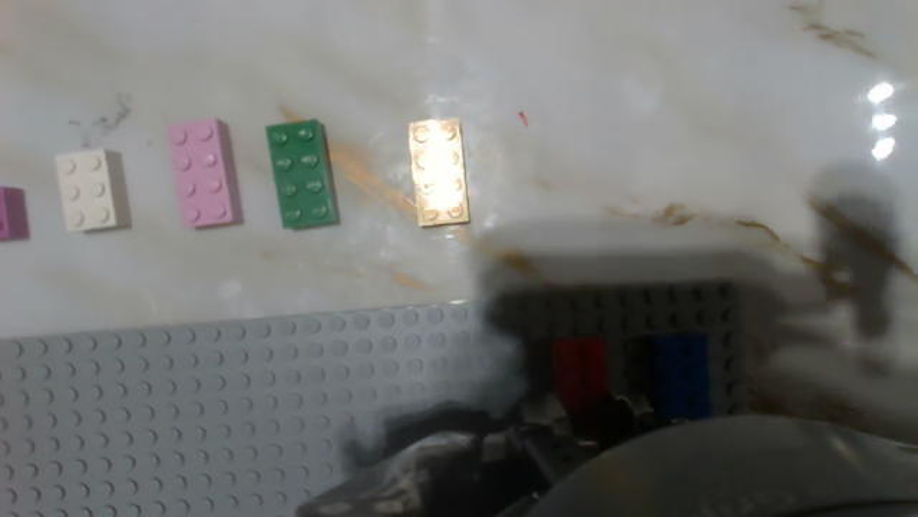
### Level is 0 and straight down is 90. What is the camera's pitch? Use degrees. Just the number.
87

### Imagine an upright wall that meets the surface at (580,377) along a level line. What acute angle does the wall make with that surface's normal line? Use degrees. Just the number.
1

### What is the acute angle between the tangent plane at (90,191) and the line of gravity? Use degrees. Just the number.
87

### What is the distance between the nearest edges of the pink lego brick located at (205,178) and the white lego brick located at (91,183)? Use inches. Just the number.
0.7

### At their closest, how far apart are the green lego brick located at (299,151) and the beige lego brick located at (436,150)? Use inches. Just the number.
1.0

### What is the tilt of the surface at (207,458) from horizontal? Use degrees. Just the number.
3

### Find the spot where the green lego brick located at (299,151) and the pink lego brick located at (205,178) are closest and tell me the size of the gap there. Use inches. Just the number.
0.5

